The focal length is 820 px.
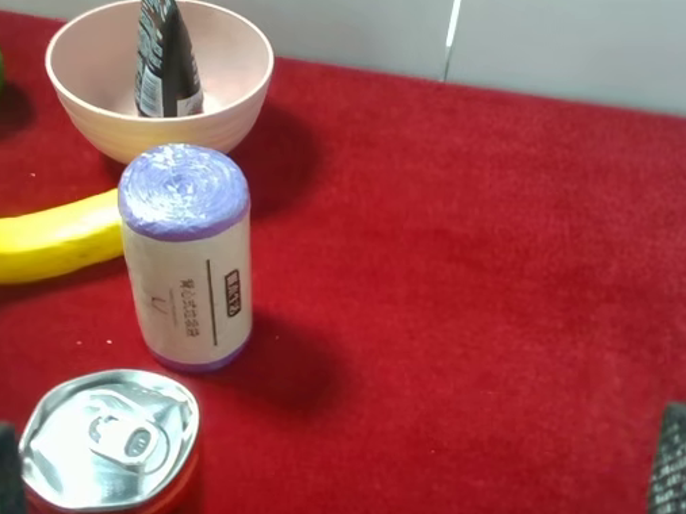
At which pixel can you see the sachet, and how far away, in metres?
(164, 43), 0.525 metres

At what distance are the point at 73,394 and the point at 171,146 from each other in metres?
0.176

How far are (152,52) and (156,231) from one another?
19.6 cm

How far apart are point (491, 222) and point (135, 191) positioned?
26.8cm

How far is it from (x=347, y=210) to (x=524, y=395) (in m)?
0.177

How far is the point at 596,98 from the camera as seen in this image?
0.701 metres

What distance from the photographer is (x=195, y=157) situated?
0.417 m

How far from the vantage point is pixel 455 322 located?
0.507 meters

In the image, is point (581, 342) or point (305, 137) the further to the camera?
point (305, 137)

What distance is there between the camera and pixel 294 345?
1.587ft

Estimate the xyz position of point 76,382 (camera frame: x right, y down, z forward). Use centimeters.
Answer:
(-9.1, 4.3, 28.1)

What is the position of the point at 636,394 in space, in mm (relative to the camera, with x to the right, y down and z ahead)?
(168, 79, 482)

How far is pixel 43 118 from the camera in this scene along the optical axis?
0.606 metres

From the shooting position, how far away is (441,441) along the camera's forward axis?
1.471 feet

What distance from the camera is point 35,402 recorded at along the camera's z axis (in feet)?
1.451

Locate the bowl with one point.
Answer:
(230, 96)

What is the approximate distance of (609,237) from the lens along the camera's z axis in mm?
572

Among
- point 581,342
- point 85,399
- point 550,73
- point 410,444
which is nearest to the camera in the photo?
point 85,399

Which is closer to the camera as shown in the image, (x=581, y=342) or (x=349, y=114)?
(x=581, y=342)
